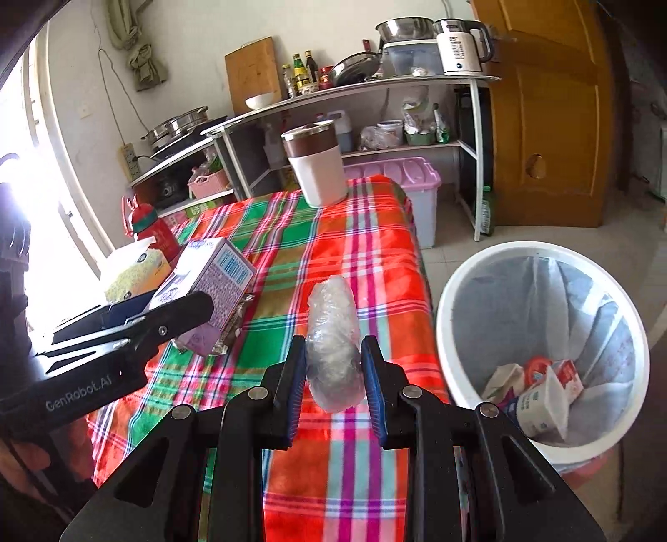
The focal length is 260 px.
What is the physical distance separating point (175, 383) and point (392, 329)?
0.715 ft

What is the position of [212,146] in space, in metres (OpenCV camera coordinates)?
(-0.535, -0.608, 0.955)

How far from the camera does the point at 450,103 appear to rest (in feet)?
3.109

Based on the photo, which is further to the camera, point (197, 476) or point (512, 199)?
point (512, 199)

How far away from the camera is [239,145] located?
0.982 metres

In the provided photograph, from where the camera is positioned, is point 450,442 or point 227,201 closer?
point 450,442

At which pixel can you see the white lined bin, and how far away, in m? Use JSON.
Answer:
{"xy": [459, 300], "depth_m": 0.218}

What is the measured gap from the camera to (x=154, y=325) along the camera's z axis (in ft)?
0.323

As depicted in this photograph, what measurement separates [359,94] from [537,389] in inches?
53.14

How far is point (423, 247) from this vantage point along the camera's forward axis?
1.054 meters

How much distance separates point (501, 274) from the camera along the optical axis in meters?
0.244

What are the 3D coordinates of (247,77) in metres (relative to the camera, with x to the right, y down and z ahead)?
(-0.445, -1.078, 0.992)

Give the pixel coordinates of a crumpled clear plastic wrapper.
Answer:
(334, 342)

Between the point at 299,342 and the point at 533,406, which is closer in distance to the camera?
the point at 299,342

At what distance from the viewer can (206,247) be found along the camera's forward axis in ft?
0.491

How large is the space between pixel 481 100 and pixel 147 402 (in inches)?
54.11

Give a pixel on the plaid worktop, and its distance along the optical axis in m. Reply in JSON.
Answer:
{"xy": [367, 259], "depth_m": 0.281}

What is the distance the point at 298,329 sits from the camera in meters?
0.231

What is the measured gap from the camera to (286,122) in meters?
1.058

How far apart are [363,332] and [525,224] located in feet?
4.165
